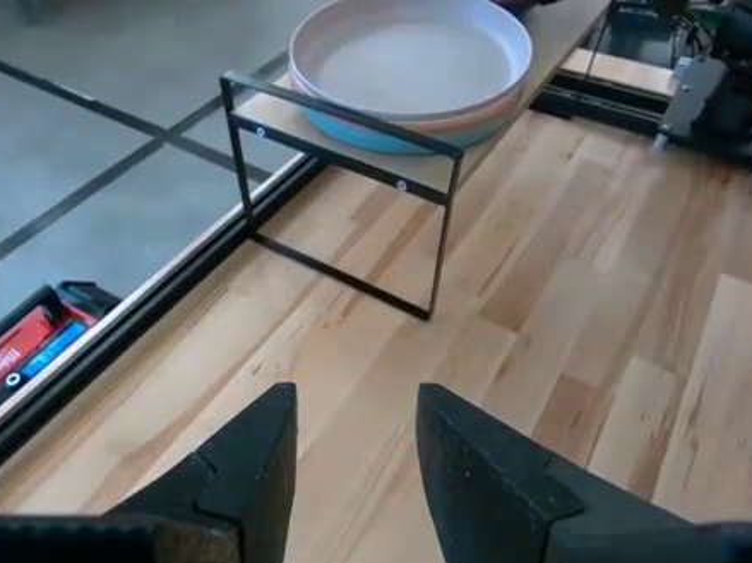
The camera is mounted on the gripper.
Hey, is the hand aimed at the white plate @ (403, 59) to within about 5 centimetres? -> nope
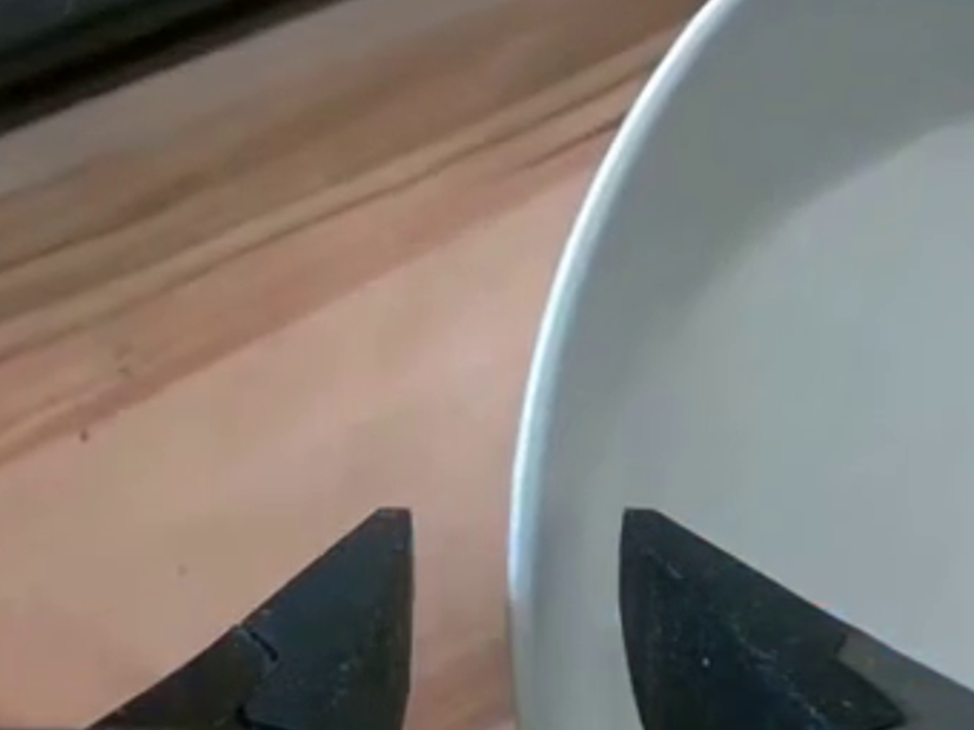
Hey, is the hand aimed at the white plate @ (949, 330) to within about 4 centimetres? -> nope
